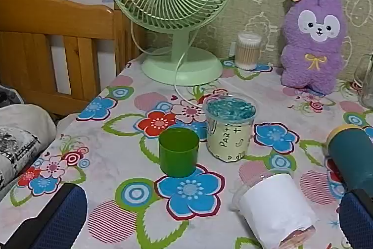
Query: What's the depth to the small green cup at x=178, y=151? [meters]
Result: Depth: 0.394 meters.
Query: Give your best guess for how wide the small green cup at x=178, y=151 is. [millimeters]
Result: My estimate is 49 millimeters.
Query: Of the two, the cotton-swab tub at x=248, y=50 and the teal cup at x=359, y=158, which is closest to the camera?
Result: That's the teal cup.
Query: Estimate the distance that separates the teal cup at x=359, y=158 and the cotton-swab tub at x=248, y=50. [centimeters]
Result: Estimated: 37.6 centimeters.
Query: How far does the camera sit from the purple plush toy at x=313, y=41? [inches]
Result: Approximately 23.1 inches.
